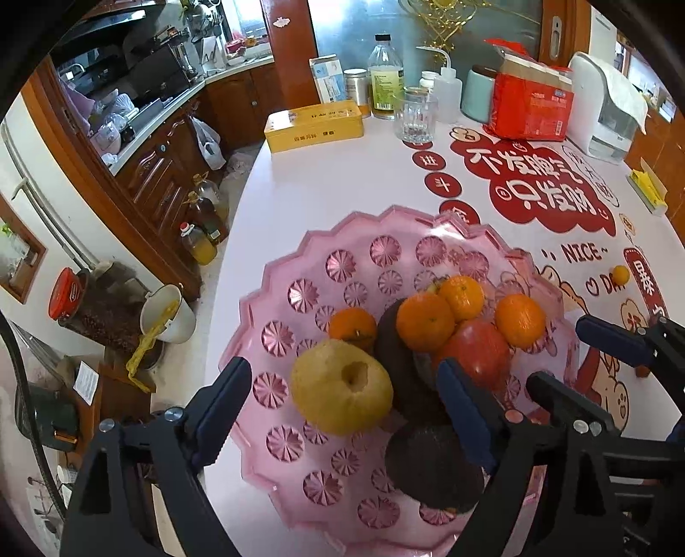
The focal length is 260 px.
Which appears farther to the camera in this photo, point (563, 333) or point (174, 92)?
point (174, 92)

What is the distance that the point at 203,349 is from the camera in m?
1.05

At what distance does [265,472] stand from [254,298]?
132 mm

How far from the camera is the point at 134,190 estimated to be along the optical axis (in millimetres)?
810

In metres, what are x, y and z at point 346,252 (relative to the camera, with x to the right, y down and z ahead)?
(0.005, -0.034, 0.234)

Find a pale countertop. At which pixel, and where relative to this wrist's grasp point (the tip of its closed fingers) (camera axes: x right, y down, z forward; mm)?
(171, 107), offset (-944, -1056, 843)

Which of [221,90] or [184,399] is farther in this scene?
[221,90]

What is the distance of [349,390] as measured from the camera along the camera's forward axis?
0.512 ft

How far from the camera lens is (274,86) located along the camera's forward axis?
143.6 centimetres

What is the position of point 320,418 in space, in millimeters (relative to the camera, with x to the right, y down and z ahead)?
(-13, 81, 152)

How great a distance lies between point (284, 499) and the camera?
0.415 ft

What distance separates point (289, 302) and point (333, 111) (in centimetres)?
40.2

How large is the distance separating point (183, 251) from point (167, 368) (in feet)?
1.92

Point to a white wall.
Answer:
(47,180)

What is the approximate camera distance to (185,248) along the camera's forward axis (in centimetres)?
117.9

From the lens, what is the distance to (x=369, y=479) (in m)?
0.16

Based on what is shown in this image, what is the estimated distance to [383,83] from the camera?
0.40 metres

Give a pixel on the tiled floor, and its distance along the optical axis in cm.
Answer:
[231,172], 168.0 cm

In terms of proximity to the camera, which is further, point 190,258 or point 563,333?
point 190,258
